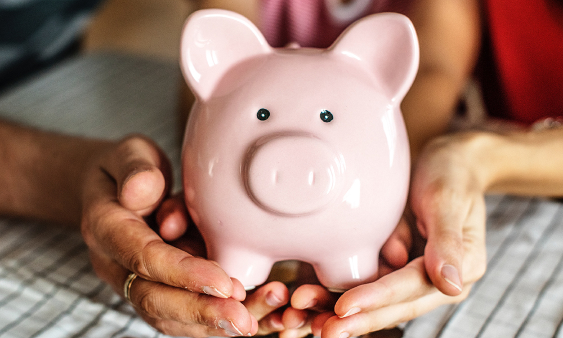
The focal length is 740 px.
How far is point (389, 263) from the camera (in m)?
0.451
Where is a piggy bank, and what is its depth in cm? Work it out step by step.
Position in the image: (297, 145)
Opposite edges: (295, 45), (324, 284)
Apparent size = √((324 - 295)² + (284 - 45)²) = 241 px
True size ≈ 13.5 cm
Distance from the camera = focal length × true size / apparent size = 740 × 13.5 / 241 = 41.5 cm
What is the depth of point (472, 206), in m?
0.477
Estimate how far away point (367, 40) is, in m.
0.433
